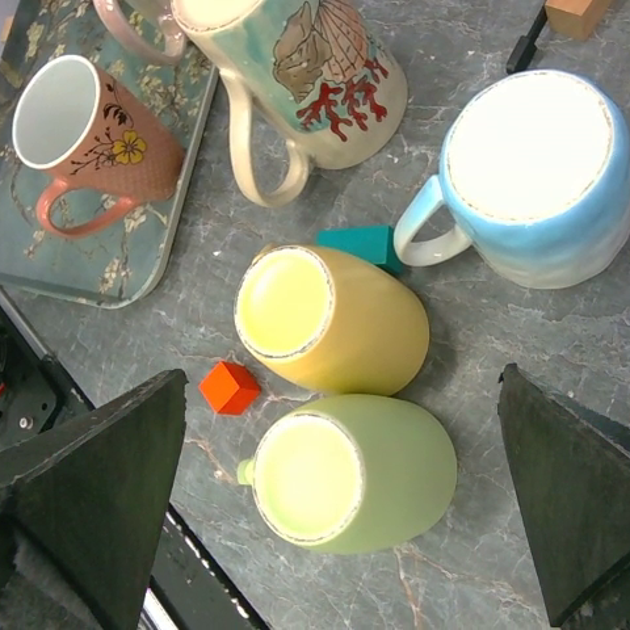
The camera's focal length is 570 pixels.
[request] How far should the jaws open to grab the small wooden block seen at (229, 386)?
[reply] 3.3cm
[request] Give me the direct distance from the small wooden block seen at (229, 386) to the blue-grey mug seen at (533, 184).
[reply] 22.6cm
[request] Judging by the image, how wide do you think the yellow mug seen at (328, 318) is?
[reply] 6.9cm
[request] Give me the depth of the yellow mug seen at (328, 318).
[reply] 25.9cm
